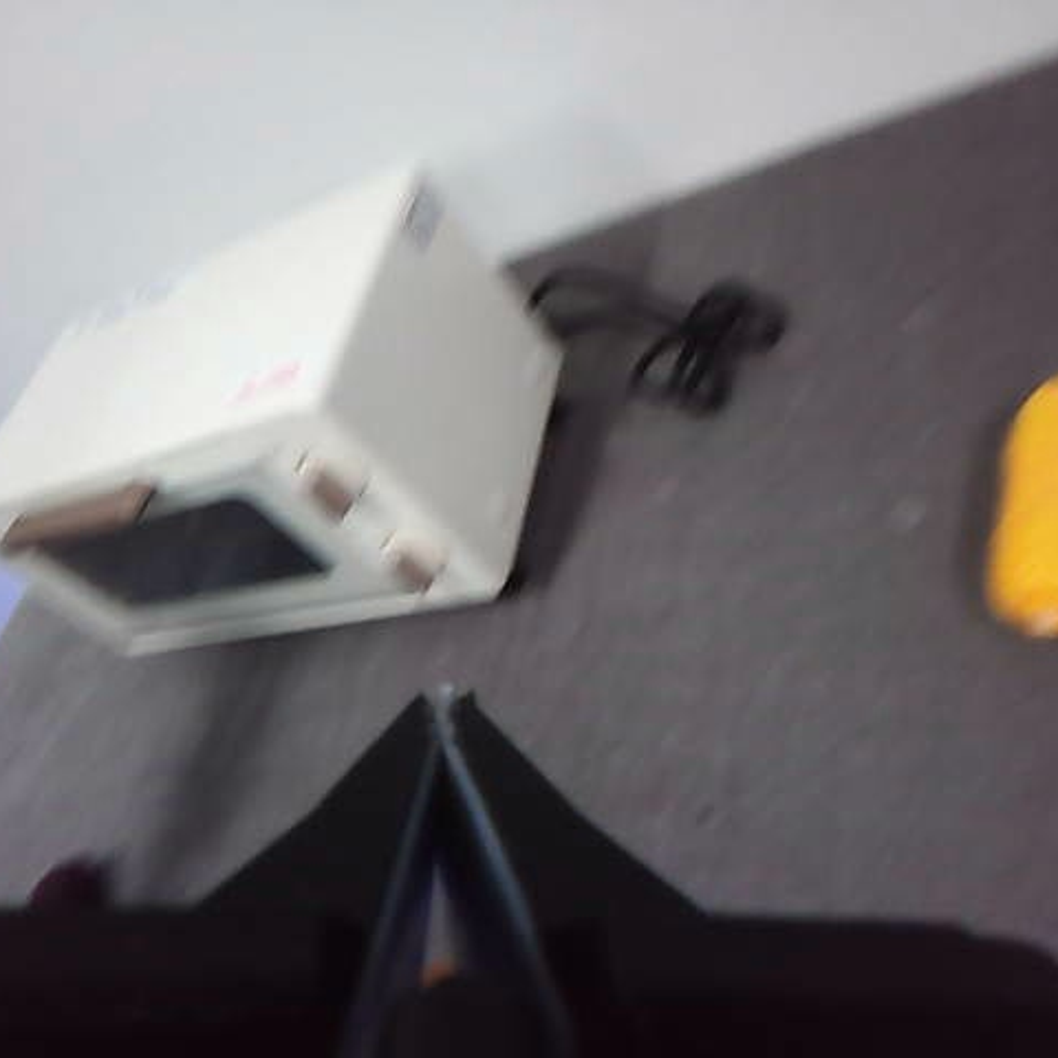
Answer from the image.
Not the length, the width: how wide is the oven at (281, 419)?
[a] 11.0 cm
[b] 7.0 cm
[c] 26.7 cm
[d] 17.1 cm
Answer: c
How long is the oven at (281, 419)?
[a] 10.1 cm
[b] 20.1 cm
[c] 5.1 cm
[d] 40.1 cm
Answer: d
